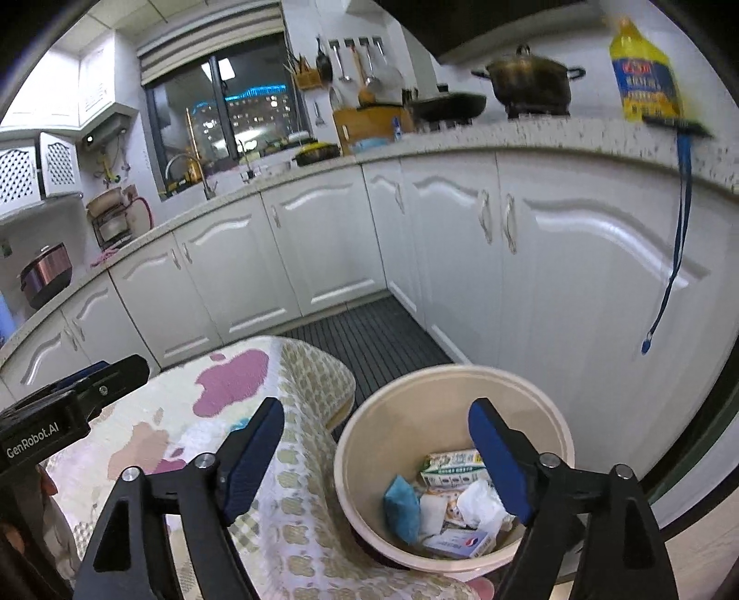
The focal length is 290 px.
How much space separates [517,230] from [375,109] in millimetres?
1260

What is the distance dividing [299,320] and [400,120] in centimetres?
115.4

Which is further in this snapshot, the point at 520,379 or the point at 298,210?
the point at 298,210

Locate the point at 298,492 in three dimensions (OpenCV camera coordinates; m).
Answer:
(-0.060, 0.135, 0.201)

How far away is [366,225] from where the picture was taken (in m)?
1.28

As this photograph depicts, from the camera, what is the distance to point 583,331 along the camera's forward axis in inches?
13.63

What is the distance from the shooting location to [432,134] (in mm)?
495

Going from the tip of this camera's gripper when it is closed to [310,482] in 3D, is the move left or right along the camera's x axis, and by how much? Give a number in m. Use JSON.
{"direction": "left", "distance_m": 0.055}

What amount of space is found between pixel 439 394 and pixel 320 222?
105.9 centimetres

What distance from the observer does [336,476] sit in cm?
26.9

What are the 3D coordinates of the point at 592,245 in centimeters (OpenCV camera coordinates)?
(29.1, -11.0, 28.1)

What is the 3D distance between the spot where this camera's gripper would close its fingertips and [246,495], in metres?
0.07

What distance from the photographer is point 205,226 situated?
105.7 centimetres

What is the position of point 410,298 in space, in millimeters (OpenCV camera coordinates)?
(159, -125, 1176)

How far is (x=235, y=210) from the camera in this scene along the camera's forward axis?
3.509ft

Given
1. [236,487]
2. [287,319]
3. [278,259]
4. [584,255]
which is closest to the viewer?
[236,487]

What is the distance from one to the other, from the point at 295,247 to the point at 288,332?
43.5 cm

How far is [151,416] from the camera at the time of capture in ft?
1.00

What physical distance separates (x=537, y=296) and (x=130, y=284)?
1.62m

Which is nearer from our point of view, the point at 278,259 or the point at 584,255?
the point at 584,255

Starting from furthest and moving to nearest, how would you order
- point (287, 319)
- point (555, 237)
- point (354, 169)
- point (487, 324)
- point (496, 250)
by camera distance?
point (287, 319), point (354, 169), point (487, 324), point (496, 250), point (555, 237)

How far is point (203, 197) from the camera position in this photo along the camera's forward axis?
138.3 cm

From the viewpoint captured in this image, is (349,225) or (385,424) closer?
(385,424)

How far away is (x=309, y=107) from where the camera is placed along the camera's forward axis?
1333 mm

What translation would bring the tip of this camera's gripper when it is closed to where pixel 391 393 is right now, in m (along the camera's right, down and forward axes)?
(0.025, 0.049, 0.238)

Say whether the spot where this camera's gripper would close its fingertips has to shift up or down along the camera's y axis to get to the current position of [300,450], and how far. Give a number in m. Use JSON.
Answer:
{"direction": "down", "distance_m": 0.077}

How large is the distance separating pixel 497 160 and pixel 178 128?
2010 mm
